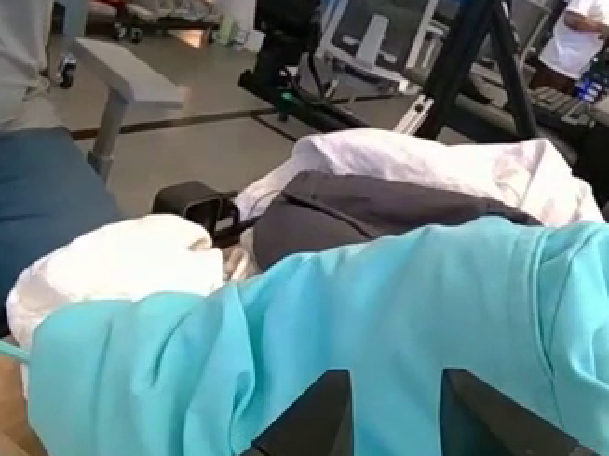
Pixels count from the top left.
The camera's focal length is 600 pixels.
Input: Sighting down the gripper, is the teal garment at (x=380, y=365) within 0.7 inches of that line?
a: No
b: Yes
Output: a
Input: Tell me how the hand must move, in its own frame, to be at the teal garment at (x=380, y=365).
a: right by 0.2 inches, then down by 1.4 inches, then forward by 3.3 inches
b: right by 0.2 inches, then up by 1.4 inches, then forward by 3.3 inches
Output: a
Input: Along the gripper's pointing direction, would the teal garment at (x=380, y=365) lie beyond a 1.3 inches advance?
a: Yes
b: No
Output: a
